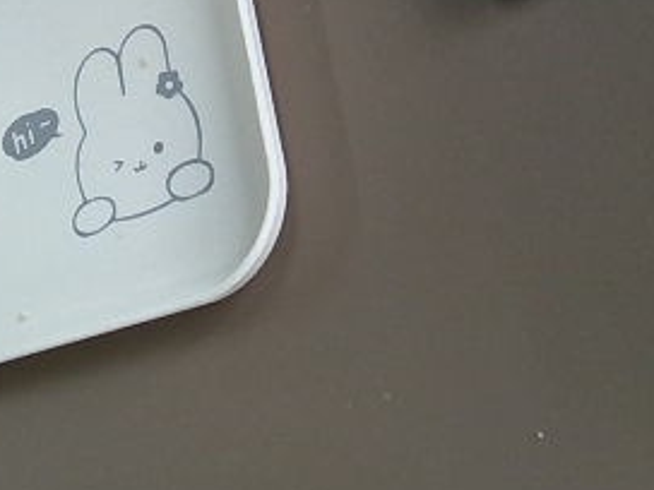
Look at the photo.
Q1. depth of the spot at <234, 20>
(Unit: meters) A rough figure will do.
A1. ~0.34 m

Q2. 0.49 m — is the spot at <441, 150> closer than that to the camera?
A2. Yes

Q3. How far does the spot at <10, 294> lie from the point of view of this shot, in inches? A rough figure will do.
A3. ~15 in

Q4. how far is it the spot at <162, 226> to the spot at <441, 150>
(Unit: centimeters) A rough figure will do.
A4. ~10 cm

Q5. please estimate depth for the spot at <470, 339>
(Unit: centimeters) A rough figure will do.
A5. ~30 cm

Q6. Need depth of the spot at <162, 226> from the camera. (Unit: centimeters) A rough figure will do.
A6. ~35 cm

